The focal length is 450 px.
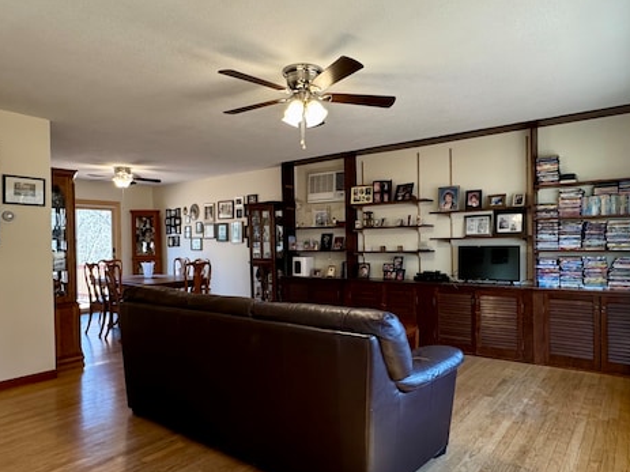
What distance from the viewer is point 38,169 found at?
4300 millimetres

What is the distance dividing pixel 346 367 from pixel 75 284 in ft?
13.0

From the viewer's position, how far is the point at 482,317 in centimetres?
450

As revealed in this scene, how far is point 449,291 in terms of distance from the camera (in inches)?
186

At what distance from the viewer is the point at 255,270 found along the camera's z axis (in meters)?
7.09

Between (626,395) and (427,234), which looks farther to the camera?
(427,234)

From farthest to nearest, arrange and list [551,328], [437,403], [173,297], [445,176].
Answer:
[445,176] → [551,328] → [173,297] → [437,403]

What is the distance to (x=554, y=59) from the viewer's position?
2.96 metres

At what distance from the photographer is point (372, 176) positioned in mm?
5802

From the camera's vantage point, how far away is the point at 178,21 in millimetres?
2534

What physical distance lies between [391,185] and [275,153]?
5.15 feet

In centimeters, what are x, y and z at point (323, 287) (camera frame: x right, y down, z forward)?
(12, 69, 589)

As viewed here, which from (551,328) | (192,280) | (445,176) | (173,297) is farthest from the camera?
(192,280)

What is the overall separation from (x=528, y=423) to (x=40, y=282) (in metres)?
4.27

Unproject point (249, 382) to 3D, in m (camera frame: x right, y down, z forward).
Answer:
(-0.33, 0.76, 2.30)

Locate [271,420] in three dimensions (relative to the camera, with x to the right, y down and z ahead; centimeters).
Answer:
(-22, 93, 222)

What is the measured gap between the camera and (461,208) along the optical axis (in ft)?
16.2

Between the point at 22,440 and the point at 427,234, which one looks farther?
the point at 427,234

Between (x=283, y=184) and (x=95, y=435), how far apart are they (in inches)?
174

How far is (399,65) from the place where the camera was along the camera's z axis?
3.10m

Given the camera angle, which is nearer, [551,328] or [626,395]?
[626,395]

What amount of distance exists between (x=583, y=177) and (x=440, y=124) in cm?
145

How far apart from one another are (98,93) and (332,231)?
346 cm
